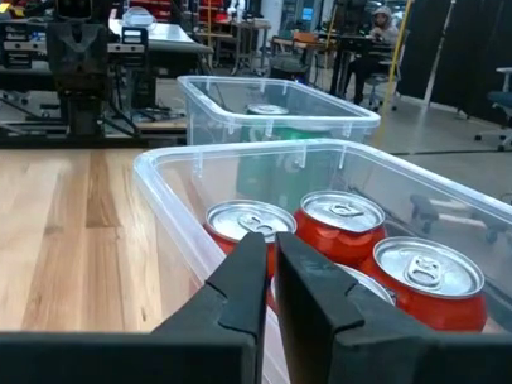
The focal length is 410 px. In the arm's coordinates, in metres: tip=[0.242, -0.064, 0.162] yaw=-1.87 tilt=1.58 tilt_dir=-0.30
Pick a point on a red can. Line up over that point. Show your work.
Red can: pixel (236, 216)
Where the gripper would land: below the image
Gap right in the image ≈ -0.003 m
Gap up in the image ≈ 0.125 m
Image right, in the arm's axes = (cos(yaw), sin(yaw)) = (cos(-1.87), sin(-1.87)) = (-0.295, -0.956)
Image up, in the arm's axes = (-sin(yaw), cos(yaw)) = (0.956, -0.295)
Move = gap right × image right + gap up × image up = -0.003 × (-0.295, -0.956) + 0.125 × (0.956, -0.295) = (0.120, -0.034) m
New position = tip + move = (0.242, -0.064) + (0.120, -0.034) = (0.362, -0.098) m
Distance to move = √(0.120² + (-0.034)²) = 0.125 m
Lined up to begin with (within 0.02 m)? 0.125 ≥ 0.02, so no
